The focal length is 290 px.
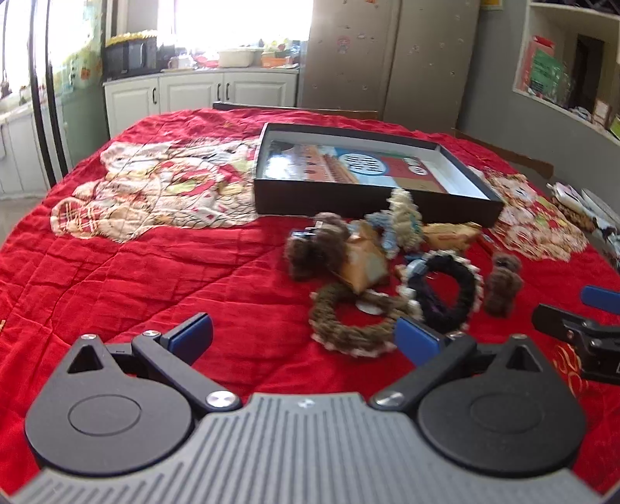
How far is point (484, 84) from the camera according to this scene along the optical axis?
46.42 inches

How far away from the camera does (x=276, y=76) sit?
1.542 meters

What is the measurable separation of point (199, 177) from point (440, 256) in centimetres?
29.7

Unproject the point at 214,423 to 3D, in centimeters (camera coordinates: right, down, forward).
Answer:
(-2.0, 3.7, 5.0)

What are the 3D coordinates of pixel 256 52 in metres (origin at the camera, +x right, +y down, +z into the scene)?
(-0.337, -1.298, 1.596)

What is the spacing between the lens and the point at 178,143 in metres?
0.445

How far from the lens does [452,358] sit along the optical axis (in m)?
0.077

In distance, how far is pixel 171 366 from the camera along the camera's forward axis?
73mm

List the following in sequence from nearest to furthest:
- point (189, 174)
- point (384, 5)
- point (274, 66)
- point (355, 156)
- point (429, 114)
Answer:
point (189, 174)
point (355, 156)
point (384, 5)
point (429, 114)
point (274, 66)

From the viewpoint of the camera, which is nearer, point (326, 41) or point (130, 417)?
point (130, 417)

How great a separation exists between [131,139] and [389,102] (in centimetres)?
130.5

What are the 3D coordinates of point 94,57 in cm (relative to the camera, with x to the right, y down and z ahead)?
(-150.8, -134.2, 128.3)

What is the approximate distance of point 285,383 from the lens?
0.161 m

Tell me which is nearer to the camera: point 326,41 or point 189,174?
point 189,174

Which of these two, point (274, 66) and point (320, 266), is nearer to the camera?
point (320, 266)

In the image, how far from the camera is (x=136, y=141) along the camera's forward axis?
0.449m

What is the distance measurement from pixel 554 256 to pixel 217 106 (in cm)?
80.9

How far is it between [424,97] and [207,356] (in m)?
1.618

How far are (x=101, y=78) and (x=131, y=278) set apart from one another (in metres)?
2.177

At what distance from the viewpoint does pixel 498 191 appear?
1.460 feet

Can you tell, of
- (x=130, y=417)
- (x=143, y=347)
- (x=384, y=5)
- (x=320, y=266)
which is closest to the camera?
(x=130, y=417)

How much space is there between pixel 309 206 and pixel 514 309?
0.237 meters

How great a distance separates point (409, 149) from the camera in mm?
476
